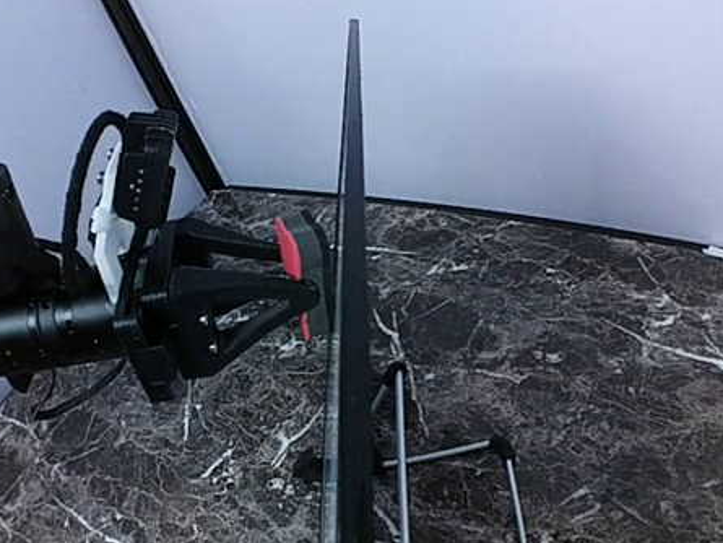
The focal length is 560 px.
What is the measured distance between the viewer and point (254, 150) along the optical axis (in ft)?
2.84

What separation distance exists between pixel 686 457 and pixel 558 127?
13.51 inches

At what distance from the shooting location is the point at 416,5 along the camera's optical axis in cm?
53.4

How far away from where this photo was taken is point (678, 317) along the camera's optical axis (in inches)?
17.00

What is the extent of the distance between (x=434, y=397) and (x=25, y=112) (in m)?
0.70

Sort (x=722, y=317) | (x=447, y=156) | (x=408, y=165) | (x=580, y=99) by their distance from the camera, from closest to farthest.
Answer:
1. (x=722, y=317)
2. (x=580, y=99)
3. (x=447, y=156)
4. (x=408, y=165)

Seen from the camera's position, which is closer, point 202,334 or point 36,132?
point 202,334

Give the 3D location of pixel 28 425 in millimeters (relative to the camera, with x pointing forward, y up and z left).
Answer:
(610, -192, 431)

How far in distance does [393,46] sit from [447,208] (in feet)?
0.67

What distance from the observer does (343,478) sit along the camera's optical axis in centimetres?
9.2

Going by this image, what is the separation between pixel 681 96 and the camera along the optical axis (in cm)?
43.2

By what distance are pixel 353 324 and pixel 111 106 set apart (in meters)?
0.85

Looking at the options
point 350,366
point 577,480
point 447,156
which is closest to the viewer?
point 350,366

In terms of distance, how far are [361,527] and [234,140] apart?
2.821 feet

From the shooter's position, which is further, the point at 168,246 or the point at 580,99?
the point at 580,99

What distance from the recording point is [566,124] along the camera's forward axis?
0.53 metres

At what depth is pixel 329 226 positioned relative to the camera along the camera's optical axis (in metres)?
0.73

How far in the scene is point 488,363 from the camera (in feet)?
1.53

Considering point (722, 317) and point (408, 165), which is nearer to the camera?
point (722, 317)

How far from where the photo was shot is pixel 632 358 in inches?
16.47

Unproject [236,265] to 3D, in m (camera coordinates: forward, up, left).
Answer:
(0.643, 0.007, 0.147)

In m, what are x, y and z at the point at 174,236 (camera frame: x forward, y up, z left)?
(0.300, 0.020, 0.104)

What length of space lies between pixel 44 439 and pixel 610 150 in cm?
71.4
